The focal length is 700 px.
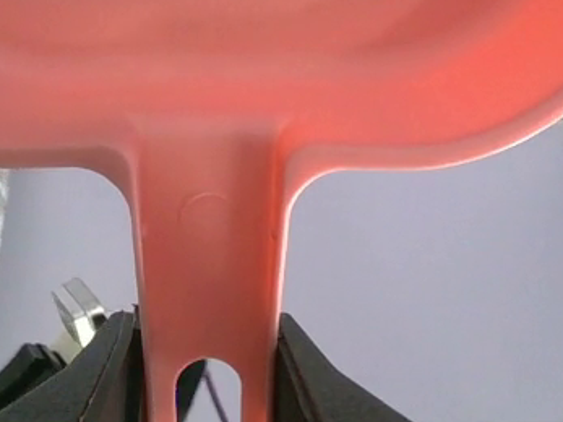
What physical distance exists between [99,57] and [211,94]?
0.02 meters

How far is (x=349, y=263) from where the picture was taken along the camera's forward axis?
1065mm

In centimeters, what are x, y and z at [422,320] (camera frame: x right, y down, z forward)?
(20.1, 15.9, 102.9)

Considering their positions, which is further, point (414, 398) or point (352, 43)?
point (414, 398)

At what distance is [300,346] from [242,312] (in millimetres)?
12

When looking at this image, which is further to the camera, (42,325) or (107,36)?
(42,325)

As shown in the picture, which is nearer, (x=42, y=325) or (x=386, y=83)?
(x=386, y=83)

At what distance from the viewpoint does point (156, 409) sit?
0.13m

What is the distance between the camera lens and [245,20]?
131 mm

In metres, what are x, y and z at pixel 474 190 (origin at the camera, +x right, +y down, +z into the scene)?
(0.299, -0.031, 1.128)

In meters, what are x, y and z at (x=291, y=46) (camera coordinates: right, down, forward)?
(0.001, -0.031, 0.133)

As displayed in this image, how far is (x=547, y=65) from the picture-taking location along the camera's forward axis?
0.12 meters

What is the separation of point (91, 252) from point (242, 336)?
38.75 inches

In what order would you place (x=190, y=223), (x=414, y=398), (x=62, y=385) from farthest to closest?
(x=414, y=398) > (x=190, y=223) > (x=62, y=385)

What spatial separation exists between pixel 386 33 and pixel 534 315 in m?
0.99

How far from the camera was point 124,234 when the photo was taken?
108.0 centimetres

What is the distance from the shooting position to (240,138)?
116 mm

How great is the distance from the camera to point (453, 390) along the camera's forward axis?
986 mm

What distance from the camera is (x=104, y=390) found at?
0.309 feet

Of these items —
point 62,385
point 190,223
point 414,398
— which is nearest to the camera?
point 62,385

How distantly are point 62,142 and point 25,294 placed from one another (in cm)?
98.5

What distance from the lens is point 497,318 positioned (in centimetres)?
103.5
